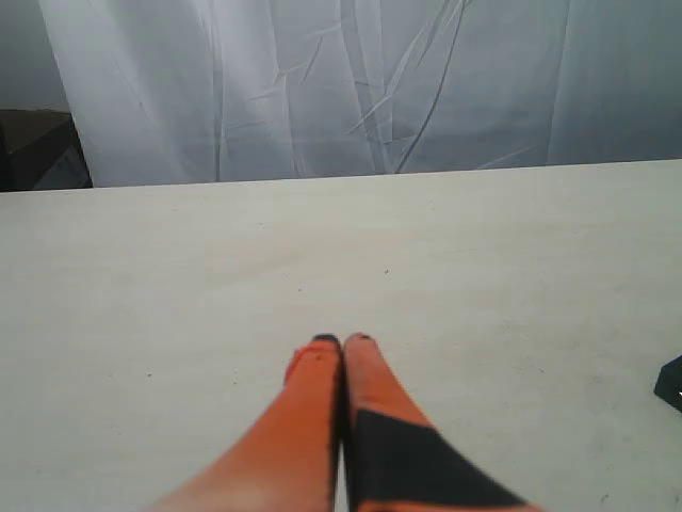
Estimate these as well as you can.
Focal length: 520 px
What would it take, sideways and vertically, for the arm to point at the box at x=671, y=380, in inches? 8.6 right; 5.6 down
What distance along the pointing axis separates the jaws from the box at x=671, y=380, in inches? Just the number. 7.6
